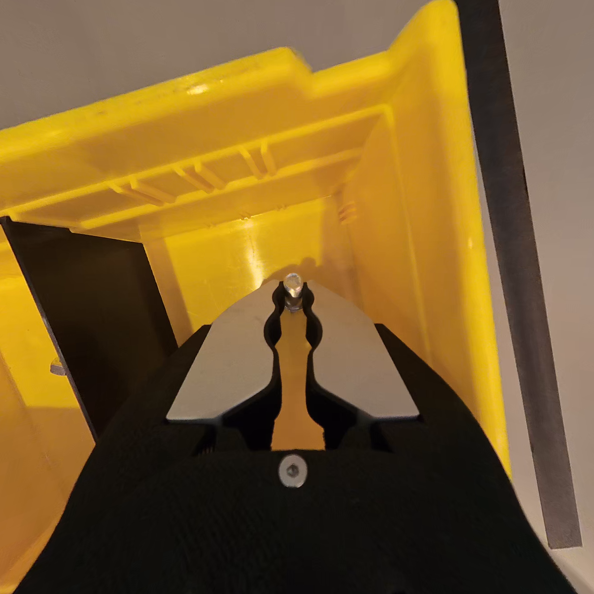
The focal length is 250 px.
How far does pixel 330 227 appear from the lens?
0.521 feet

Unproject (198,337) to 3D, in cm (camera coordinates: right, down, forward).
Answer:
(-3.6, 1.5, 9.0)

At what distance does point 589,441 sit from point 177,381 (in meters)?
0.281

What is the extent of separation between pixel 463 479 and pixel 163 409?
0.236 ft

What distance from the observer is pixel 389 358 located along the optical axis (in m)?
0.082

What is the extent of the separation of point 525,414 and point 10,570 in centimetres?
36.7

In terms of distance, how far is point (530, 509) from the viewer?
19.2 cm

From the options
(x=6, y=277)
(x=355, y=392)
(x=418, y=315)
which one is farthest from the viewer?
(x=6, y=277)

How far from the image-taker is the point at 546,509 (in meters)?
0.192

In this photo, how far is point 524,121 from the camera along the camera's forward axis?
0.146 metres

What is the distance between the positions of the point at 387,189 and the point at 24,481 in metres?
0.302

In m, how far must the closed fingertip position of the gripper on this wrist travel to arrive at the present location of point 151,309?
0.090

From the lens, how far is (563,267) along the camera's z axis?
160mm

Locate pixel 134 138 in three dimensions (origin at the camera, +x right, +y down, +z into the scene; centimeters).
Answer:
(-4.3, -4.2, 6.6)

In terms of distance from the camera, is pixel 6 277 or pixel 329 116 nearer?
pixel 329 116

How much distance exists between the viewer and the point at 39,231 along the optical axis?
9.9 cm

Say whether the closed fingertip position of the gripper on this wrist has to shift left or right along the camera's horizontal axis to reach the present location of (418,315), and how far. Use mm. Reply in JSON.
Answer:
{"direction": "right", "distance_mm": 47}

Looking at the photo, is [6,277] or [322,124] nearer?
[322,124]

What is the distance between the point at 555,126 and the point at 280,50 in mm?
185

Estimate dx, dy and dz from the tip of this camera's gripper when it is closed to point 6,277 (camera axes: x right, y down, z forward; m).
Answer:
(-0.192, -0.007, 0.020)

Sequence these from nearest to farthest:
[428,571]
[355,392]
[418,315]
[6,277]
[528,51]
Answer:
[428,571] → [355,392] → [418,315] → [528,51] → [6,277]

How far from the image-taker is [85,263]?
4.57 inches

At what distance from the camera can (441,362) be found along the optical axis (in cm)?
8.4

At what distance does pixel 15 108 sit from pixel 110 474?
22.8 centimetres

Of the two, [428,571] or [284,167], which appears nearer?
[428,571]

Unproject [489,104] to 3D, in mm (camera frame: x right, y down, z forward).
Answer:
(112, -112, 145)

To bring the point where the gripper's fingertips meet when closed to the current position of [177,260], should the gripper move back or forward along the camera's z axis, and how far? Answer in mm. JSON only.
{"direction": "forward", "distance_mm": 19}
